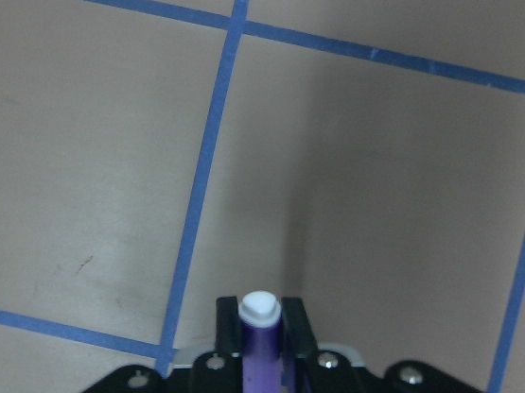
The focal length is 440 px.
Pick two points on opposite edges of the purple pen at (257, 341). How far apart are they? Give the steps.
True size ≈ 1.1 cm
Edges: (242, 341), (280, 341)
Size in the image = 280 - 242 = 38 px
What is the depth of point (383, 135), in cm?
31.4
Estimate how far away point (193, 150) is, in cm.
31.5
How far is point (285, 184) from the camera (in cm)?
31.5
